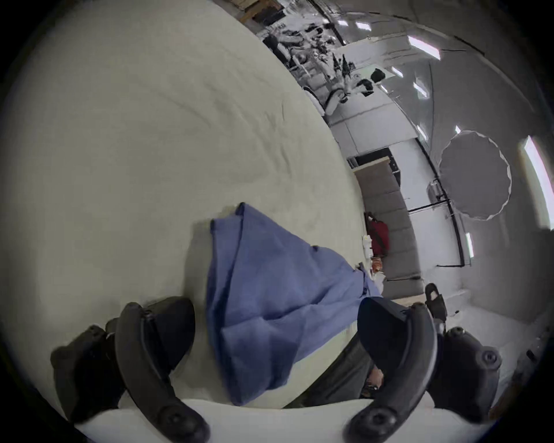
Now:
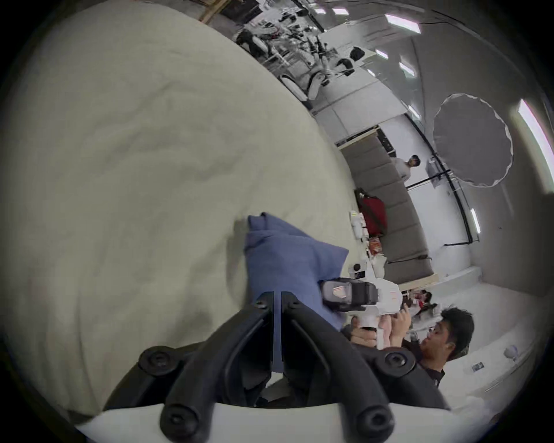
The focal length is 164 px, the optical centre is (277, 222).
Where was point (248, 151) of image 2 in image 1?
[321, 199]
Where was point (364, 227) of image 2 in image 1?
[370, 248]
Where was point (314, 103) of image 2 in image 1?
[330, 118]
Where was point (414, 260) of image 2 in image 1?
[409, 280]
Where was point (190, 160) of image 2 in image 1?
[304, 215]
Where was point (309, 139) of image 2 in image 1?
[339, 170]
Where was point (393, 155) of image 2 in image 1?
[398, 175]
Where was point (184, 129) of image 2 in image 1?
[295, 185]
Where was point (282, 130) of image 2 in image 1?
[328, 169]
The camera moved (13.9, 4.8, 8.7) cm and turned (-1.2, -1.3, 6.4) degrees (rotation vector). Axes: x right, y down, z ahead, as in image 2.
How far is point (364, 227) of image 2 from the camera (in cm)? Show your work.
Same point in image 1: (370, 248)
Lens distortion: too large to triangulate
Estimated depth ~ 81.2 cm
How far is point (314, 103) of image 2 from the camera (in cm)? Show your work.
Same point in image 1: (330, 118)
Lens distortion: too large to triangulate
Estimated depth ~ 291.5 cm
